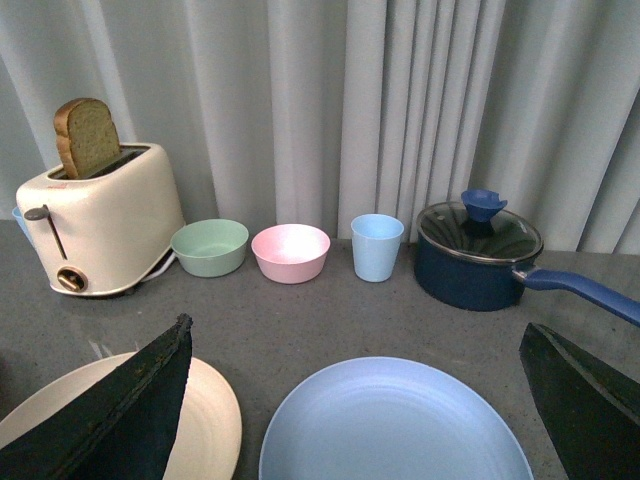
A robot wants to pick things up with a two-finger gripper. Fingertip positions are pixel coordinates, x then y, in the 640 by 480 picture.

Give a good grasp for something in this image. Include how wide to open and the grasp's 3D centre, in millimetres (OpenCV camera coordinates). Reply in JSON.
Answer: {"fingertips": [[343, 251], [406, 258]], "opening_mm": 88, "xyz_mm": [75, 14, 556]}

